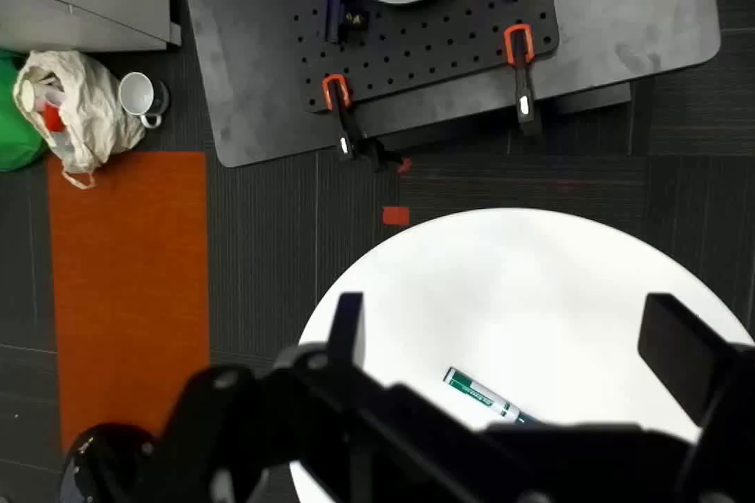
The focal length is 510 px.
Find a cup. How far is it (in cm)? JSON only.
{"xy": [144, 96], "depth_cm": 138.0}
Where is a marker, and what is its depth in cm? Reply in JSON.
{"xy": [458, 379], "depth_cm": 63.5}
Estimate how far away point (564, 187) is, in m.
1.216
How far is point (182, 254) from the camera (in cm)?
147.3
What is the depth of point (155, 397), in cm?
155.5
